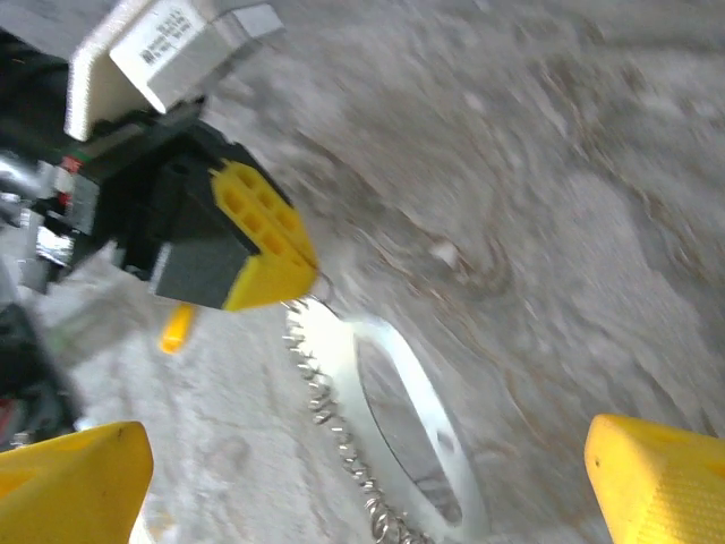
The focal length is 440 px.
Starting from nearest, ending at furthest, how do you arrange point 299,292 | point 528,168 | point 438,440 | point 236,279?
point 236,279, point 299,292, point 438,440, point 528,168

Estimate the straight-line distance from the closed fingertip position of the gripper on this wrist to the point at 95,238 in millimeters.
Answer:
124

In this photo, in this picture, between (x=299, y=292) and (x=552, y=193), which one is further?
(x=552, y=193)

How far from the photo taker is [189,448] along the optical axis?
1.070ft

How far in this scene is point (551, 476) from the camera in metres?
0.25

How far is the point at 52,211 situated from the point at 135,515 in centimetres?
10.7

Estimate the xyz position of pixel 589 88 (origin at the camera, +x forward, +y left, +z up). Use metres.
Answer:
(0.396, -0.204, 0.166)

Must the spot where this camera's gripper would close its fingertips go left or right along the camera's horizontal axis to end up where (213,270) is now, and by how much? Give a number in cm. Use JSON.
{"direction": "left", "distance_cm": 6.2}

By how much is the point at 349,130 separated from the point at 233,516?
0.37m

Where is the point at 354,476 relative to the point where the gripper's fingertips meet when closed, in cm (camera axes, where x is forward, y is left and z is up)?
(18.6, 0.7, -9.4)

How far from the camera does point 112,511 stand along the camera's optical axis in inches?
3.23

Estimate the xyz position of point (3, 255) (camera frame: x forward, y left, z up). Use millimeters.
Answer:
(533, 439, 21)

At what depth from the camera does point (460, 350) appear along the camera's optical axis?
0.30 m

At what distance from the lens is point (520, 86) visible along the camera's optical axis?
1.393 ft

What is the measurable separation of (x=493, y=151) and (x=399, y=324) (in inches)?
7.16

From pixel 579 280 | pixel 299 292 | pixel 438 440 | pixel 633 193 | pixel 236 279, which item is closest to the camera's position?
pixel 236 279

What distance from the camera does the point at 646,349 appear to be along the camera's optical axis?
0.27 metres

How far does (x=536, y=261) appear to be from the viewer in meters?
0.32

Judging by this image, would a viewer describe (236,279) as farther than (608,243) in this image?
No

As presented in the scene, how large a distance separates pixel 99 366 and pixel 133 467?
368 mm

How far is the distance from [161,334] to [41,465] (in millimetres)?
349

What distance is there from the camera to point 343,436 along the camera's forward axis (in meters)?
0.29

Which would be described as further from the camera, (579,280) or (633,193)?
(633,193)

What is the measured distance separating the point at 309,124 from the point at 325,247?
183mm

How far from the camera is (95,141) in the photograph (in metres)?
0.15

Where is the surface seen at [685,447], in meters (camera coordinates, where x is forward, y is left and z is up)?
(0.075, -0.055, -0.030)

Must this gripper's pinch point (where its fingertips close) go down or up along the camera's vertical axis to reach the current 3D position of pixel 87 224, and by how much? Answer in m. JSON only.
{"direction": "up", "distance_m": 0.051}
